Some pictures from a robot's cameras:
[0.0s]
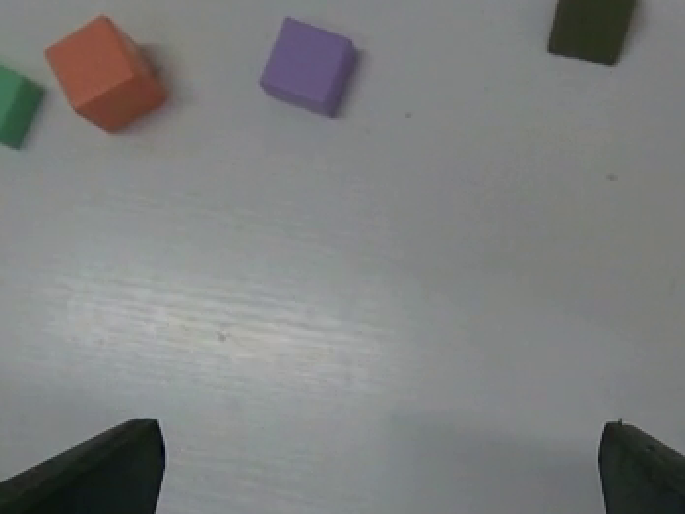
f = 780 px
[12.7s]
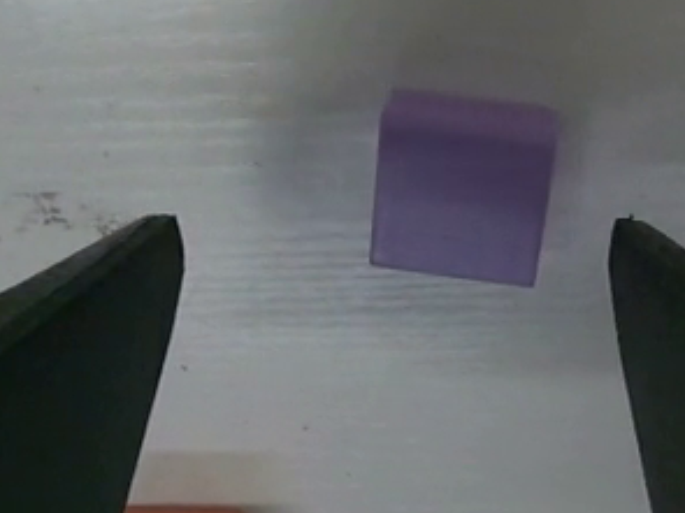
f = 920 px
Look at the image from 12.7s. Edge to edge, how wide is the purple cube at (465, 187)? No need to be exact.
3 cm

